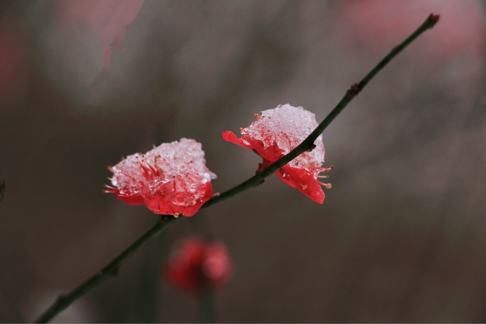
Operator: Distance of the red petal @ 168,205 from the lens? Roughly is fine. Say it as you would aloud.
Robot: ninety-four millimetres
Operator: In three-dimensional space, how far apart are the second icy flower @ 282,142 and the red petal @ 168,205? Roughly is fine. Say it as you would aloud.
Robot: twenty-five millimetres
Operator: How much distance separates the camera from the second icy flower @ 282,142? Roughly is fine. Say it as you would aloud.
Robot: ninety-six millimetres
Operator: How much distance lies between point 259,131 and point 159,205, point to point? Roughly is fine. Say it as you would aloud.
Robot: twenty-five millimetres
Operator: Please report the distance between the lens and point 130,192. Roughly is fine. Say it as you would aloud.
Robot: ninety-seven millimetres
